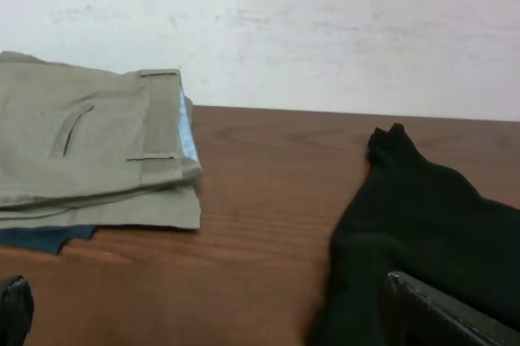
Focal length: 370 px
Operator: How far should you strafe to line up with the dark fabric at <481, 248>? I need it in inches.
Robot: 10.7 inches right, more or less.
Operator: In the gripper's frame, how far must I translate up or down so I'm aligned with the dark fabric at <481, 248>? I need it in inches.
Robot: It's 6.3 inches down in the gripper's frame.
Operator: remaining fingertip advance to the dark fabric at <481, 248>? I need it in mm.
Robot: I'd say 215 millimeters.
